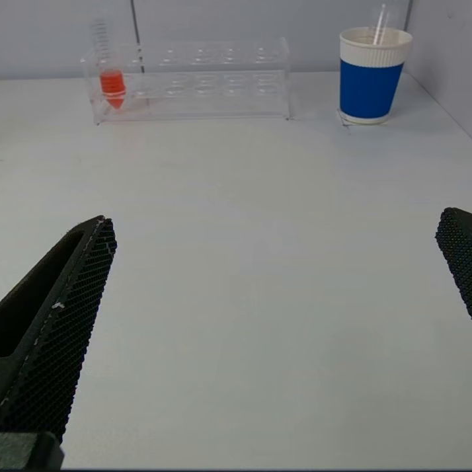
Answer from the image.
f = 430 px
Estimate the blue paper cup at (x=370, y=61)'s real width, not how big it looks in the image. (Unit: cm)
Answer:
6.3 cm.
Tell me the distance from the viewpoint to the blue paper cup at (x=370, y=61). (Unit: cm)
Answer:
45.0 cm.
